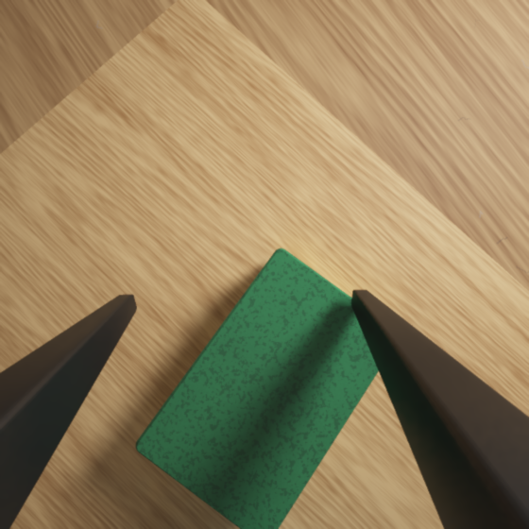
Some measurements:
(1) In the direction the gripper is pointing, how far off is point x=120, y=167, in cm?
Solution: 5.4 cm
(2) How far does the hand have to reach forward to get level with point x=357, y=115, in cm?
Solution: 7.7 cm
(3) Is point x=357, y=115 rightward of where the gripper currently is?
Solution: Yes
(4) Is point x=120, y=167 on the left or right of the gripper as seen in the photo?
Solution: Left
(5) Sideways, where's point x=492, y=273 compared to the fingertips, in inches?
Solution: 5.0 in right
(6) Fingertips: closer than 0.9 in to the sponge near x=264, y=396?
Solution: No
